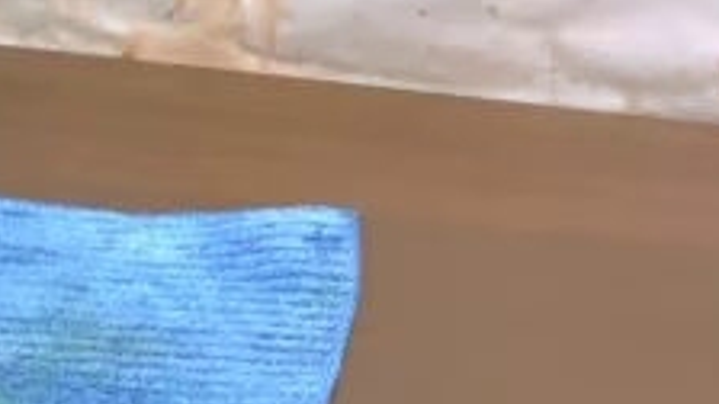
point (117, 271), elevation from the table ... 0 cm
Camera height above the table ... 25 cm
